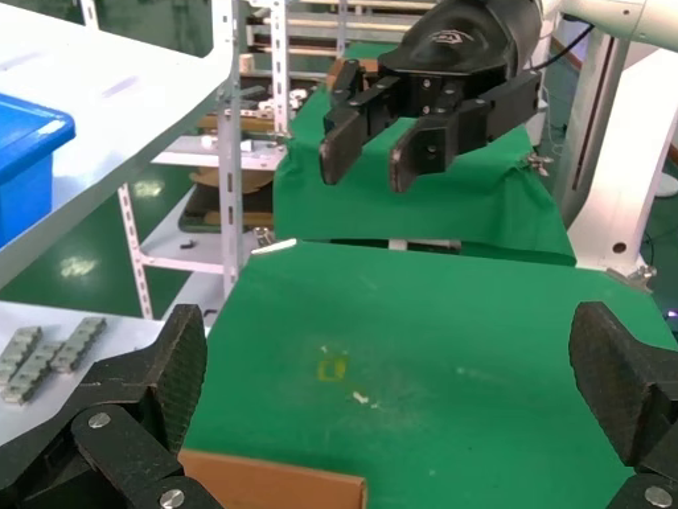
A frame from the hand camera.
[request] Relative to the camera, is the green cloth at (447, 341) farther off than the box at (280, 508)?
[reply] yes
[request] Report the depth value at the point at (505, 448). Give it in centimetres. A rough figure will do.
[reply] The depth is 57cm.
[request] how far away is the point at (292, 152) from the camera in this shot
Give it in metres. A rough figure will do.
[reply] Looks like 1.33m.
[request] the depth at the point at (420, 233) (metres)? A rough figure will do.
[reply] I'd say 1.41m.
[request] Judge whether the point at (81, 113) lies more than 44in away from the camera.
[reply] no
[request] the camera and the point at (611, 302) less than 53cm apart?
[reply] no
